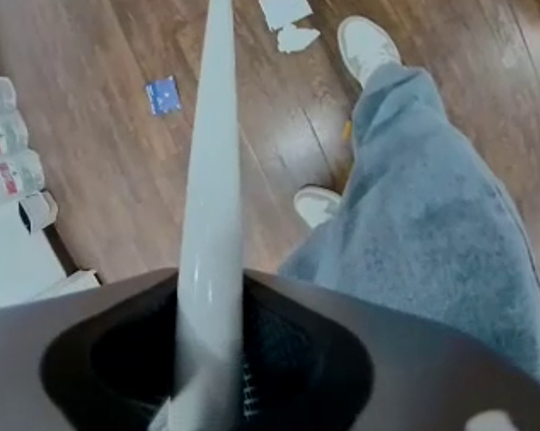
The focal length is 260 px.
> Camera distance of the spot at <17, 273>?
117.9 centimeters
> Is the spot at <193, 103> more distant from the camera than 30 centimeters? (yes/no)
Yes
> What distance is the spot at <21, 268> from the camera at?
120.1 centimeters
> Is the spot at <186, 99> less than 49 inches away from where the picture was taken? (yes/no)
Yes
